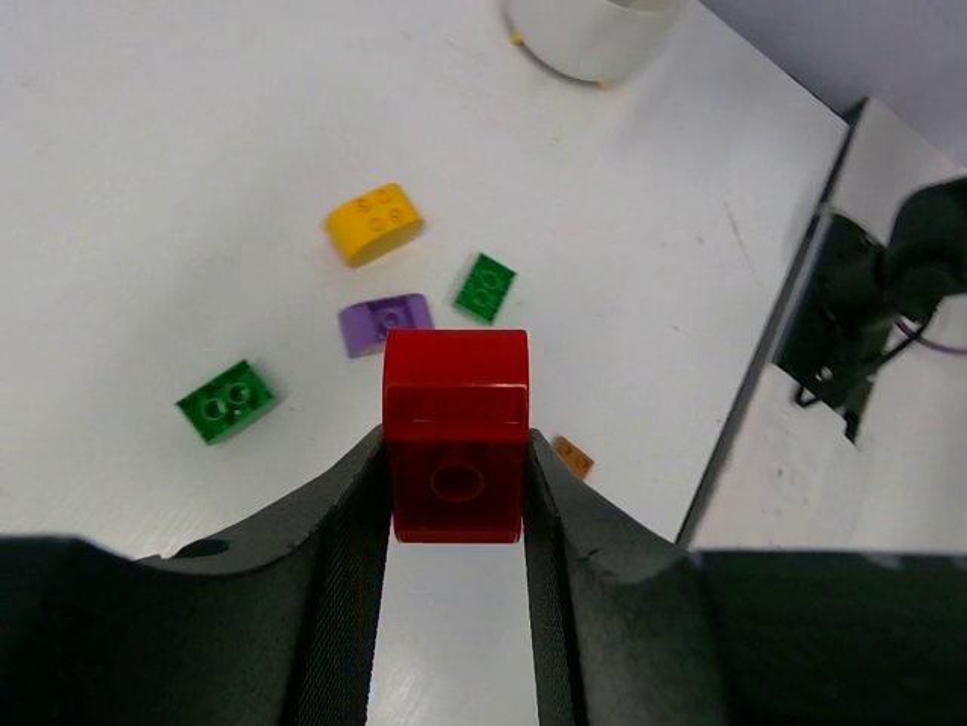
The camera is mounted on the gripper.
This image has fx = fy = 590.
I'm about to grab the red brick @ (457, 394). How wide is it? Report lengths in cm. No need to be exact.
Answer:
About 3 cm.
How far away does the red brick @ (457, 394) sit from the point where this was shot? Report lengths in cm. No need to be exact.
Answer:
About 12 cm.
